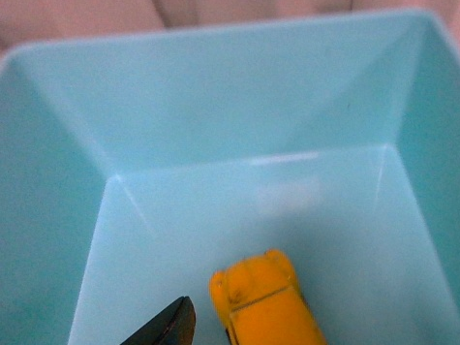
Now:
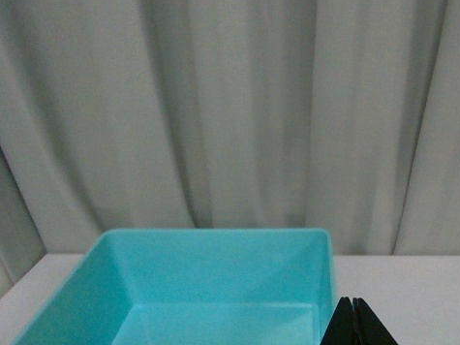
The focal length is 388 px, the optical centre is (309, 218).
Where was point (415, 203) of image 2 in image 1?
out of view
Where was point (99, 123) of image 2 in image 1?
out of view
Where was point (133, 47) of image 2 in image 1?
out of view
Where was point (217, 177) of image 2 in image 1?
out of view
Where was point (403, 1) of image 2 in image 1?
out of view
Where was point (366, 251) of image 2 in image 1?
hidden
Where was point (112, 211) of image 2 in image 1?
[23, 24]
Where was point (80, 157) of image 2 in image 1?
out of view
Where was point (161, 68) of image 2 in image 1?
out of view
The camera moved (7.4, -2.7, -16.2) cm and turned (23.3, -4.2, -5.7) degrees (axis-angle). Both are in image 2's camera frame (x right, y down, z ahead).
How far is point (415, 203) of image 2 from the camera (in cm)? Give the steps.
In image 1: out of view, so can't triangulate
Depth ≈ 49.1 cm
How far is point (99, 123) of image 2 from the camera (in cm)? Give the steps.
In image 1: out of view, so can't triangulate
Depth ≈ 43.9 cm
